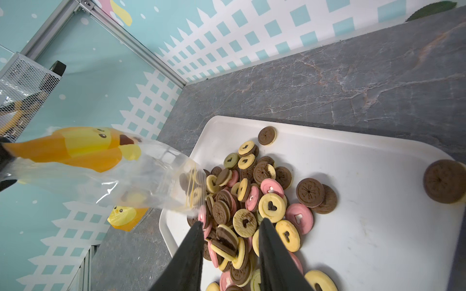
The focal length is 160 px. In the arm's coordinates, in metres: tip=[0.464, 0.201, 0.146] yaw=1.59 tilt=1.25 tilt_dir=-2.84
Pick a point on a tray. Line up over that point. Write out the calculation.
Tray: at (382, 244)
Spot straight below the gripper: (309, 257)
Error right in the image ≈ 0.065 m
Error up in the image ≈ 0.005 m
Image right, in the arm's axes = (cos(yaw), sin(yaw)) = (cos(1.59), sin(1.59)) = (-0.019, 1.000)
Image up, in the arm's axes = (-sin(yaw), cos(yaw)) = (-1.000, -0.019)
Move = error right · image right + error up · image up = 0.065 · (-0.019, 1.000) + 0.005 · (-1.000, -0.019) = (-0.006, 0.065) m
New position = tip + move = (0.464, 0.201) + (-0.006, 0.065) = (0.458, 0.266) m
Distance to move = √((-0.006)² + 0.065²) = 0.065 m
Lined up already (within 0.02 m)? 0.065 ≥ 0.02, so no
